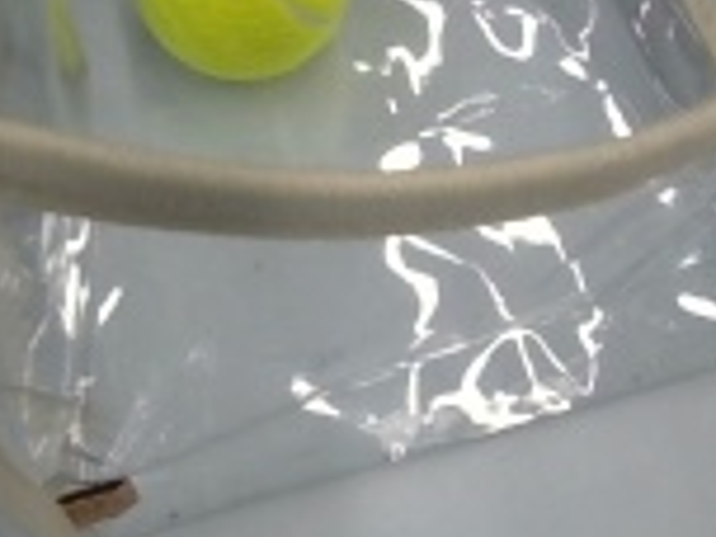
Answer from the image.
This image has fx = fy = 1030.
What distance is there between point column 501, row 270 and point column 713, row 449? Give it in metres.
0.083
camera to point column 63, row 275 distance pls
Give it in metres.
0.322
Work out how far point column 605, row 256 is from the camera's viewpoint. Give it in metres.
0.325
